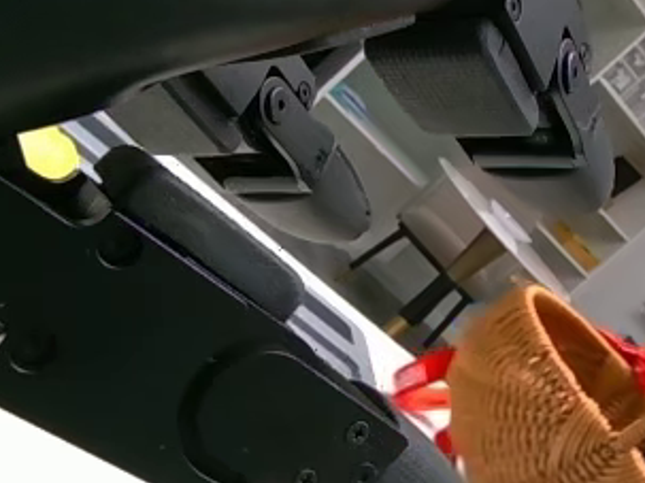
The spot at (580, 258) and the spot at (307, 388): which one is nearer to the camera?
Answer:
The spot at (307, 388)
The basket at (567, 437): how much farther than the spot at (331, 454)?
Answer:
Around 30.0 cm
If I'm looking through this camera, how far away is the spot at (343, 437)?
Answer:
Around 10.7 cm
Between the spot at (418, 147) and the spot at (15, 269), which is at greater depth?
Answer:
The spot at (418, 147)
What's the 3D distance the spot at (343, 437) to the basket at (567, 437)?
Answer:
Around 33.0 cm
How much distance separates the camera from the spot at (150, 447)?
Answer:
Around 9.8 cm
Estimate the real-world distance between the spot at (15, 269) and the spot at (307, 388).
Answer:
Around 3.5 cm
